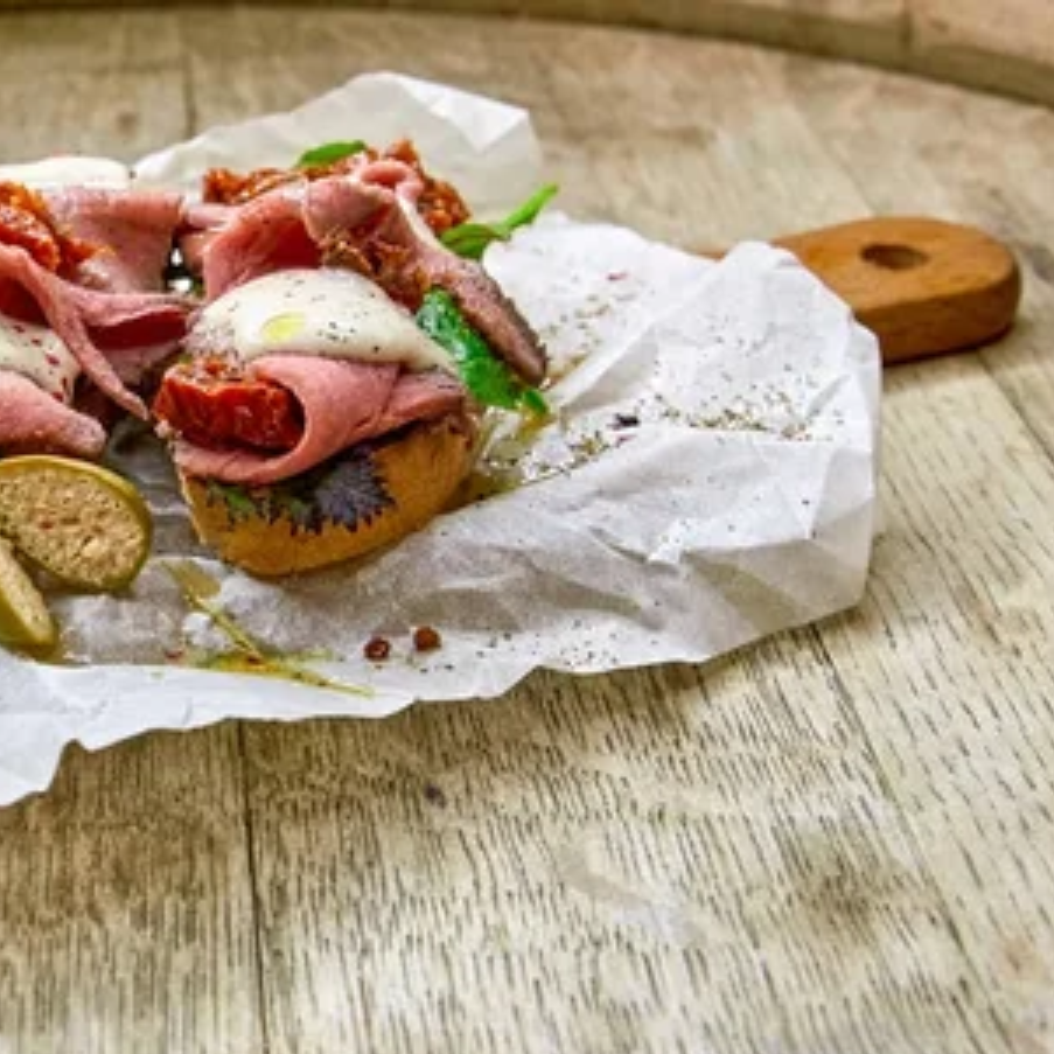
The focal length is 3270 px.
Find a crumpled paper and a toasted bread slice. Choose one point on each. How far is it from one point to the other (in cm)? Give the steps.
Crumpled paper: at (512, 579), depth ≈ 50.2 cm
Toasted bread slice: at (320, 527), depth ≈ 49.7 cm
Offset in the image plane ≈ 3.1 cm
Depth offset = 50.2 - 49.7 = 0.5 cm
Straight-line distance = √(offset in the image plane² + depth offset²) = √(3.1² + 0.5²) = 3.1 cm
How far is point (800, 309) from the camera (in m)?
0.557
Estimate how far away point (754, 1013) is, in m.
0.429
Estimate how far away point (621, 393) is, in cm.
55.0
